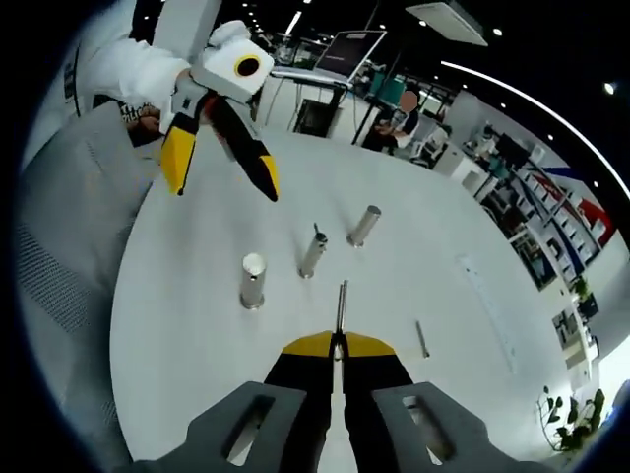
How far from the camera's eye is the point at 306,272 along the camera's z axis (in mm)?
234

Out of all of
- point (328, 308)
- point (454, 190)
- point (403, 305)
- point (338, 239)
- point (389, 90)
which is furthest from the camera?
point (389, 90)

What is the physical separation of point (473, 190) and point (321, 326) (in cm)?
402.6

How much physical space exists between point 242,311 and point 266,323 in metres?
0.026

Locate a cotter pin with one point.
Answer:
[341, 304]

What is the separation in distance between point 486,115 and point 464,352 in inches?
230.10

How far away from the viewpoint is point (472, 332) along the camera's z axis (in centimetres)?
26.7

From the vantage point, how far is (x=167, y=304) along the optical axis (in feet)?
0.510

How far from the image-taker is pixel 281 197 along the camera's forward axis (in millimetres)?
320

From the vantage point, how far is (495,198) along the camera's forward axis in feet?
10.561

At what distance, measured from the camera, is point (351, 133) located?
1983 mm

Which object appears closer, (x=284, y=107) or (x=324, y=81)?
(x=324, y=81)

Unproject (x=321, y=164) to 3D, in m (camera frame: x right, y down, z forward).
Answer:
(-0.014, -0.174, 0.448)

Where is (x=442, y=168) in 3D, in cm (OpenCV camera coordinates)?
(188.2, -119.1, 292.3)

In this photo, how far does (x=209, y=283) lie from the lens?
191 mm

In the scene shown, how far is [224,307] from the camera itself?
0.181 m

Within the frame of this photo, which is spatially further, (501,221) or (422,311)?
(501,221)

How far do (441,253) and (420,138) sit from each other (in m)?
2.452
